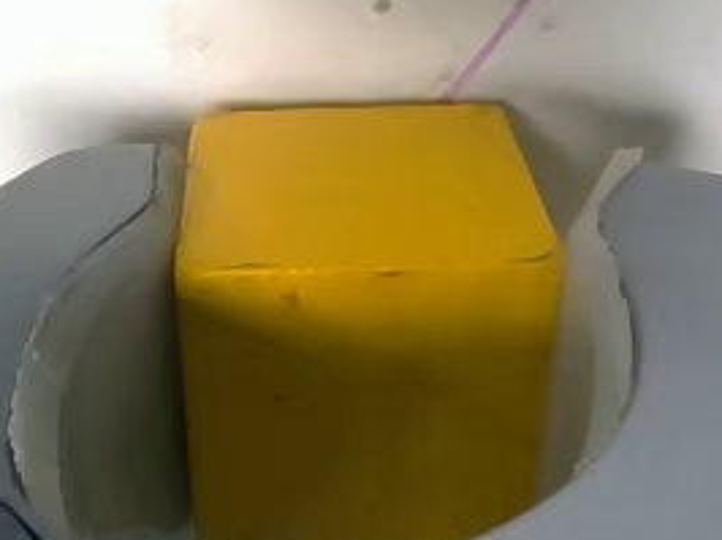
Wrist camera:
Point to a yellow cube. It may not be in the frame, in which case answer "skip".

(367, 326)

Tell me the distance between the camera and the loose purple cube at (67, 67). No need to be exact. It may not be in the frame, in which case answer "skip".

skip

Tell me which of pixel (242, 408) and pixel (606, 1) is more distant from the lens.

pixel (606, 1)

